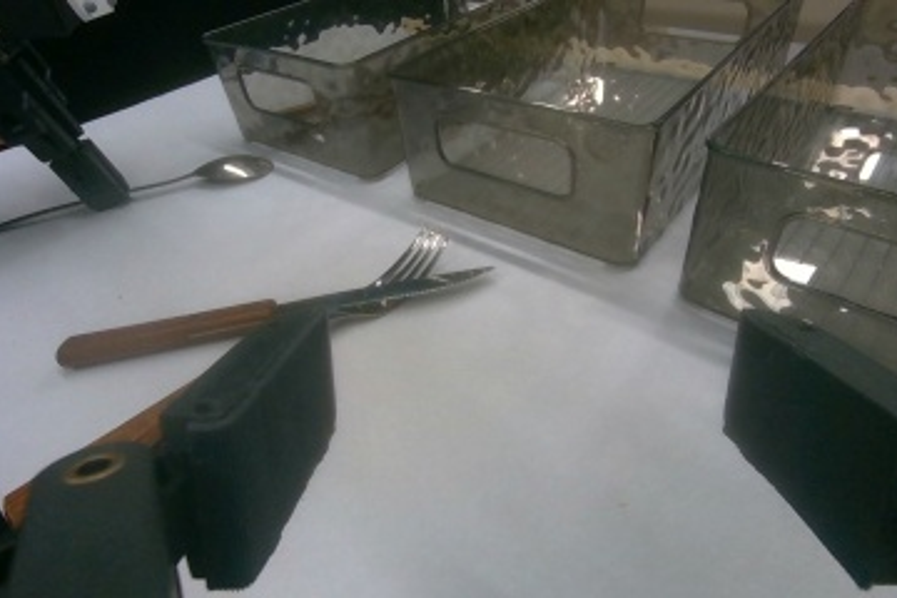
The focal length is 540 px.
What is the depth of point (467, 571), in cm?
17.1
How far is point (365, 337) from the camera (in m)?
0.252
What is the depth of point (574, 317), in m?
0.252
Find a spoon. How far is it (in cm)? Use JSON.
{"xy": [232, 168], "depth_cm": 37.8}
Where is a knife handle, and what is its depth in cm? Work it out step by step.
Location: (108, 345)
Edge pixels: (57, 356), (274, 312)
Size in the image = √((274 − 57)² + (356 − 312)²) = 221 px
True size ≈ 9.8 cm
Distance = focal length × true size ÷ size in the image = 540 × 9.8 ÷ 221 = 23.9 cm
